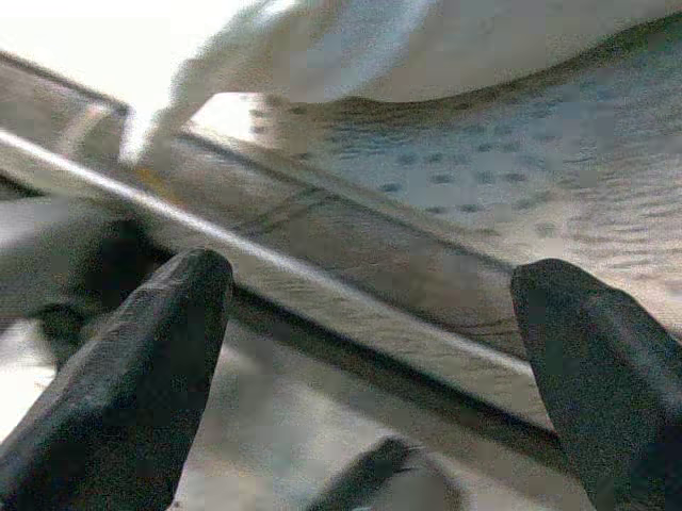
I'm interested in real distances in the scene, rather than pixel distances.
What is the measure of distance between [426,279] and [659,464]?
162 mm

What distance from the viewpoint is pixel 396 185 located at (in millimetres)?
222

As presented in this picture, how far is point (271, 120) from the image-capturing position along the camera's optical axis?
24.2 centimetres

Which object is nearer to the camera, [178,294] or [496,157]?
[178,294]

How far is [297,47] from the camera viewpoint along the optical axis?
0.412ft

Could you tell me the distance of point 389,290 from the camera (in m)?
0.237

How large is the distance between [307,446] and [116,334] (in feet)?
1.808

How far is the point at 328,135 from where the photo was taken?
235 millimetres

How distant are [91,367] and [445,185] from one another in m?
0.190

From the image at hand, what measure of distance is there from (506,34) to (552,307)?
0.370 feet

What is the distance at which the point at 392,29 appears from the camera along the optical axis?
0.130 metres

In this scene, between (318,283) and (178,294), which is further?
(318,283)

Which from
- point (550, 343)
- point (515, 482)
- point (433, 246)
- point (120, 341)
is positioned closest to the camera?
point (120, 341)

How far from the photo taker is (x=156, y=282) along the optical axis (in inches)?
2.99

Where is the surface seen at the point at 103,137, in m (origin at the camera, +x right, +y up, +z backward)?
(-0.149, 0.071, -0.271)

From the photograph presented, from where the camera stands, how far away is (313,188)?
22.3 cm

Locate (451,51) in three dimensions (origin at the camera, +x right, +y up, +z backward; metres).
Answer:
(0.037, 0.068, -0.147)

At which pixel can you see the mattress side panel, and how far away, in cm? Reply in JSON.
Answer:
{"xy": [352, 267], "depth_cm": 23.9}
